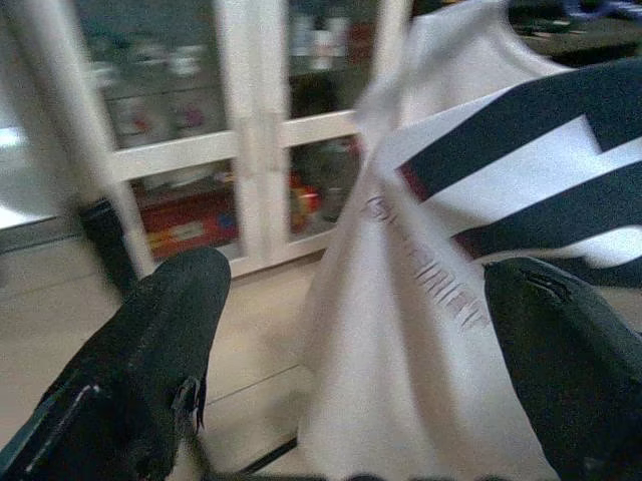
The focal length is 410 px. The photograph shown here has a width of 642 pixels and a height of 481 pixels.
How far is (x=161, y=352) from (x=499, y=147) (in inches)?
8.54

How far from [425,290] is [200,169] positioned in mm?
747

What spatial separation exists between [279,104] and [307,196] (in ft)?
0.933

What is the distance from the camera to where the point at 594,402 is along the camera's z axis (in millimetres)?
65

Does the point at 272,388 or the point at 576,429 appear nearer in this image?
the point at 576,429

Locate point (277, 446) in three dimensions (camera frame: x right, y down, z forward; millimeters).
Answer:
(-98, 415, 835)

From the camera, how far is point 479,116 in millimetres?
234

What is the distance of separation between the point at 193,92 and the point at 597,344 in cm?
90.0

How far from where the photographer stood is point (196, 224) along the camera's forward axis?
1022mm

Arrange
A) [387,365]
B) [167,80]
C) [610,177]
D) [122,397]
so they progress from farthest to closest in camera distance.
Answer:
[167,80] → [387,365] → [610,177] → [122,397]

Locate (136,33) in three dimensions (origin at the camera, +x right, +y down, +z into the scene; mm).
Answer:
(-376, -421, 805)

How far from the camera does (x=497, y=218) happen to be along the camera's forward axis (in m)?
0.235

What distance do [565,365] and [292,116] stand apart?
0.949 meters

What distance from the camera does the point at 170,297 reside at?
7.3 cm

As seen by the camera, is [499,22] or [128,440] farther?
[499,22]

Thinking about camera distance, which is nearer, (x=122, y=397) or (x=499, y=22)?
(x=122, y=397)

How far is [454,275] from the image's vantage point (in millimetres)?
273

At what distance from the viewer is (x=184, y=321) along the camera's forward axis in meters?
0.075

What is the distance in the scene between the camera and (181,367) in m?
0.074

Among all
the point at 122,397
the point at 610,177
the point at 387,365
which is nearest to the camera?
the point at 122,397

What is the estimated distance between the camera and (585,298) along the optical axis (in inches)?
2.94

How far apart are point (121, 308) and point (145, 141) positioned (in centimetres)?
92.8

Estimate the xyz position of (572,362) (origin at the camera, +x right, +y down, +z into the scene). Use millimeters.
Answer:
(43, 20, 70)
